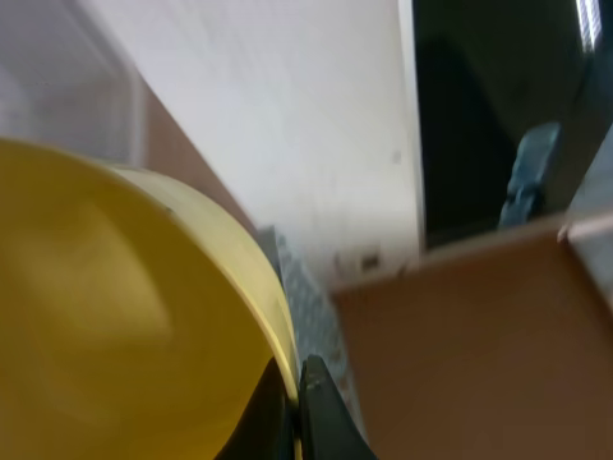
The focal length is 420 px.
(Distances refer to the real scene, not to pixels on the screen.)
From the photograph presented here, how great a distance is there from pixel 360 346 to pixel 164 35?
0.950 metres

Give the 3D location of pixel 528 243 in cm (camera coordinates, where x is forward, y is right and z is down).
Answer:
(127.7, 68.1, 4.1)

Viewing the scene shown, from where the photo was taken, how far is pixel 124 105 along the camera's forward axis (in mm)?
286

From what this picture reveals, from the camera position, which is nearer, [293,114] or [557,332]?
[293,114]

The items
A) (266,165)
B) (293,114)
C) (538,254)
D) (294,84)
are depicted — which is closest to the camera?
(294,84)

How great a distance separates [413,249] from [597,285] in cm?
52.6

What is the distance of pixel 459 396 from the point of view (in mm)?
1081

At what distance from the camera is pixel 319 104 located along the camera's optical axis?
678mm

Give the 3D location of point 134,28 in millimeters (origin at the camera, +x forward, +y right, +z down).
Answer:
(515, -216, -253)

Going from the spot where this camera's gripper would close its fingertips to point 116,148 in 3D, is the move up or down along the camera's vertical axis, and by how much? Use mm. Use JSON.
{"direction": "up", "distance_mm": 87}

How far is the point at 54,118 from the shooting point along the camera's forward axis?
0.994ft

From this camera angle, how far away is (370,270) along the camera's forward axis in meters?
1.263

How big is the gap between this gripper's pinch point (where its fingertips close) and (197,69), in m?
0.570

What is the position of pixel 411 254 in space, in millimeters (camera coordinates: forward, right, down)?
(1230, 311, 74)

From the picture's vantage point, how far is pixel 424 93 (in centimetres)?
72.4

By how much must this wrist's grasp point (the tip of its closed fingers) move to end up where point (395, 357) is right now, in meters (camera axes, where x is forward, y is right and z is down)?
(1.068, 0.251, 0.322)

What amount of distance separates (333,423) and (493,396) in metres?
1.181

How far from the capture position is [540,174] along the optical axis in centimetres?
102.4

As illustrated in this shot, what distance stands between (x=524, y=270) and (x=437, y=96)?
0.741 m

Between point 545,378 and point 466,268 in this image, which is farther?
point 466,268

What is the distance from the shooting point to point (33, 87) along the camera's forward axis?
30.6 centimetres

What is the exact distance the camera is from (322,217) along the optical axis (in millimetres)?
974

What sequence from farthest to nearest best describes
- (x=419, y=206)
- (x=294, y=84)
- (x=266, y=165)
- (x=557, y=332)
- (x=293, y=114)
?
(x=557, y=332), (x=419, y=206), (x=266, y=165), (x=293, y=114), (x=294, y=84)

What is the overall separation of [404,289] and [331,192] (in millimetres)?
517

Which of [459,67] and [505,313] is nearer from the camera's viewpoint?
[459,67]

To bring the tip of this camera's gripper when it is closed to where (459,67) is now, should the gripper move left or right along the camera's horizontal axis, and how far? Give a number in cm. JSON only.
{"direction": "right", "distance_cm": 25.5}

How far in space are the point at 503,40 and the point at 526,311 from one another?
2.603 ft
